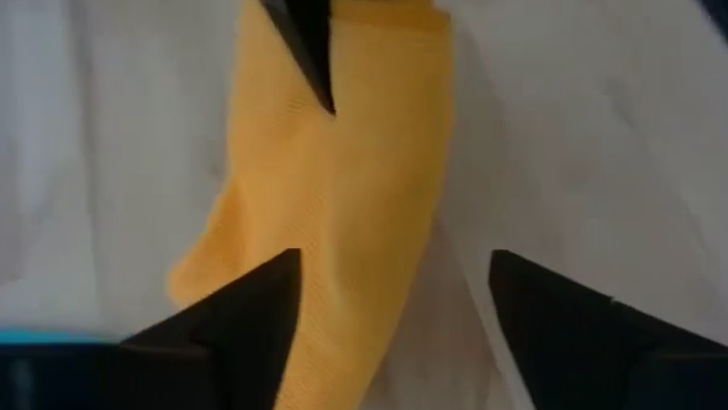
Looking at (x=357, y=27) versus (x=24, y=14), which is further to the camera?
(x=24, y=14)

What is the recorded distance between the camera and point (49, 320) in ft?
0.699

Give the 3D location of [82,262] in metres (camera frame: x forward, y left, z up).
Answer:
(0.218, 0.154, -0.031)

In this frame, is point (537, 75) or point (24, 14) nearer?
point (537, 75)

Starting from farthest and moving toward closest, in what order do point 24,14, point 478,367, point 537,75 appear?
1. point 24,14
2. point 537,75
3. point 478,367

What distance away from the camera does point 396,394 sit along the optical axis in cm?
17.3

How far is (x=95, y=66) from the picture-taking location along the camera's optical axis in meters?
0.252

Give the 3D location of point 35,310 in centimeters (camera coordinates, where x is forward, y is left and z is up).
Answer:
(21.6, 17.8, -5.7)

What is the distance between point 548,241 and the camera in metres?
0.177

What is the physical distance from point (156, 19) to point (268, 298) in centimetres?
24.7

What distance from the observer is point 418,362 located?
0.175 m

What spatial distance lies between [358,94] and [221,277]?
0.360 ft

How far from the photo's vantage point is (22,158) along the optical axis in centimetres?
24.4

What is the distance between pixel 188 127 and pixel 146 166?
3.2cm

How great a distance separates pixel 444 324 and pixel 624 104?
0.134 metres

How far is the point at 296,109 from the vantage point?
137 millimetres

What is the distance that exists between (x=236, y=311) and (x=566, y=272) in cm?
15.2

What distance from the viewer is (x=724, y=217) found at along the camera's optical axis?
167 mm

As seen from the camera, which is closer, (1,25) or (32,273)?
(32,273)

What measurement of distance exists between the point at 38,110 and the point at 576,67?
0.316 metres

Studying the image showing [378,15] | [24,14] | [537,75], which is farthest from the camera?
[24,14]

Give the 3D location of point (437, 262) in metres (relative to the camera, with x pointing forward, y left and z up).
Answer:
(0.184, -0.034, -0.026)

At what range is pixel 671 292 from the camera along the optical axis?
0.537 feet
